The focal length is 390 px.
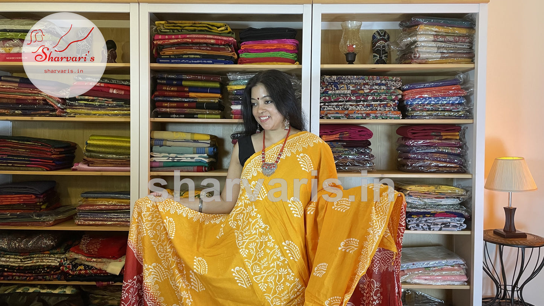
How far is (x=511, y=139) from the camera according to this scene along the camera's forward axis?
2.77 meters

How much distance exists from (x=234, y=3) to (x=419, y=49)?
1168 mm

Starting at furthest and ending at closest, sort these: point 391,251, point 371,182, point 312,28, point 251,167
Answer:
point 371,182 → point 312,28 → point 251,167 → point 391,251

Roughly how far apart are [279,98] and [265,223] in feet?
2.08

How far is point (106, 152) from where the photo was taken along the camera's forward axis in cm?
255

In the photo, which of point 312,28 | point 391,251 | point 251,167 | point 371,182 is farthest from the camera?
point 371,182

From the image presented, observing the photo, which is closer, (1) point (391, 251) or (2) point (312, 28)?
(1) point (391, 251)

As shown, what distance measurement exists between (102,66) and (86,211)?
0.95 meters

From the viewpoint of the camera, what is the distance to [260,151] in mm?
2043

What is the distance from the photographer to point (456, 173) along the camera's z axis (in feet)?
8.14

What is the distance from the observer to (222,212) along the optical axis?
2037 mm

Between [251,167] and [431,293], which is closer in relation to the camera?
[251,167]

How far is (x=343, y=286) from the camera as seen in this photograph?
1.52 m

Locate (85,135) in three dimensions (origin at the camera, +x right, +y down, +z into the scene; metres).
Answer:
(-1.37, -0.13, 2.89)

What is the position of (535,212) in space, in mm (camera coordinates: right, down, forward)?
(1864, 423, 2773)

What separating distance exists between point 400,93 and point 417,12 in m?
0.50

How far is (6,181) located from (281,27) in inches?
88.4

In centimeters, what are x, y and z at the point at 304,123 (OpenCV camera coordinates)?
(19, -17, 222)

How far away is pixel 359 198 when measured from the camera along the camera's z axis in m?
1.66

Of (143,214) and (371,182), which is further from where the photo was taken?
(371,182)

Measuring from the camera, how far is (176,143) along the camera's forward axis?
2.53 meters

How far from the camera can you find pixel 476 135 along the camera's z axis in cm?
240

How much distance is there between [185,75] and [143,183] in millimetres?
735
